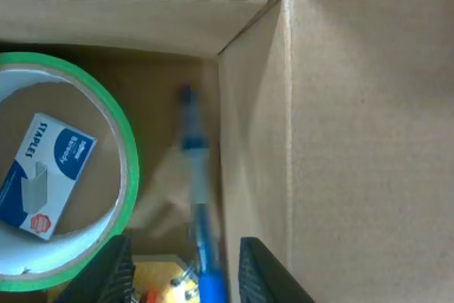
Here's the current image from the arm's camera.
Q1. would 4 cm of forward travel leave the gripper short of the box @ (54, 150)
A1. Yes.

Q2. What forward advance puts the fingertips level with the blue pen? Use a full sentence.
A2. For the fingertips to be even with the blue pen, the arm must advance 9.9 cm.

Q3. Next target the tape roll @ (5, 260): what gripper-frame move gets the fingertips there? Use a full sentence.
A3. The move that takes the tool tip to the tape roll, in its own frame, is 7.2 cm to the left, 4.5 cm down and 4.1 cm forward.

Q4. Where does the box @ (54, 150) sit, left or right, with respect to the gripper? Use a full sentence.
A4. To bring the tool in line with the box @ (54, 150), nudge it left.

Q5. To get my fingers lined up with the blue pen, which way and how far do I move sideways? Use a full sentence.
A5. To line the gripper up with the blue pen, it needs to move 0.3 cm to the right.

